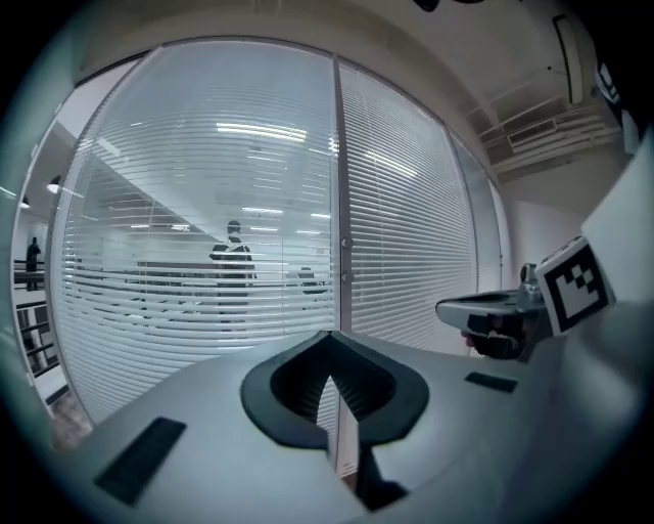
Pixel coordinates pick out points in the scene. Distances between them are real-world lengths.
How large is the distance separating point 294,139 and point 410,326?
0.787 metres

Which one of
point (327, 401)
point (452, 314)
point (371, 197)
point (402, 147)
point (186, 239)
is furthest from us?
point (402, 147)

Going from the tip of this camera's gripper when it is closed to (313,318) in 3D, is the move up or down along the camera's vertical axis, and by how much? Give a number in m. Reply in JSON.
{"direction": "down", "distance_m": 0.101}

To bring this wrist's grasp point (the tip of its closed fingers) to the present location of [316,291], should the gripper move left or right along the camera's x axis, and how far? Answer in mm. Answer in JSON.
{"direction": "left", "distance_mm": 40}

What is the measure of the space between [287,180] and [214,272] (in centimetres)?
30.5

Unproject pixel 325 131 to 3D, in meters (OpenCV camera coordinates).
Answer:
(-0.009, -0.454, 0.446)

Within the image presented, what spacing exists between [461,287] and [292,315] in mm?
938

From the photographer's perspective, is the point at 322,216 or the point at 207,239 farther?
the point at 322,216

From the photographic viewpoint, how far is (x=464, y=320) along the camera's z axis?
0.125m

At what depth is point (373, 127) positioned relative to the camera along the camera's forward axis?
1.781 ft

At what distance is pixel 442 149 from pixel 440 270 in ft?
2.933

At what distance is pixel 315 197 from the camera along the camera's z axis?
0.422 m

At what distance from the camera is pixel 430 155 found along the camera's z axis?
0.711 metres

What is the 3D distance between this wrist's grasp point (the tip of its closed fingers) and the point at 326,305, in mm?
312

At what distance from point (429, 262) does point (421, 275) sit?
0.086m

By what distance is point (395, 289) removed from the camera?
52.5cm

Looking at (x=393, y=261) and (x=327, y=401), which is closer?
(x=327, y=401)

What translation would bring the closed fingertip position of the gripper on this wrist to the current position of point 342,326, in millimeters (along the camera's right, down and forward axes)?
(34, 135, 312)

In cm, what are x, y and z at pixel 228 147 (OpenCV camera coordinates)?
(-27.7, -31.6, 32.7)

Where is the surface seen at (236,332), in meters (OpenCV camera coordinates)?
(-0.220, 0.171, 0.321)

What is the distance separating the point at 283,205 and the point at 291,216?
3.8 cm

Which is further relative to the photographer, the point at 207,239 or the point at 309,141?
the point at 309,141

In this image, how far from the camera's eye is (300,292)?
391 millimetres

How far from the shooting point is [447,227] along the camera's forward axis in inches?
27.36

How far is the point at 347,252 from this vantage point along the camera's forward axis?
0.435m

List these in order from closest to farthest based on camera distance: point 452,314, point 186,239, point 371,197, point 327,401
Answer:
point 452,314, point 186,239, point 327,401, point 371,197

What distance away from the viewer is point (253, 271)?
351mm
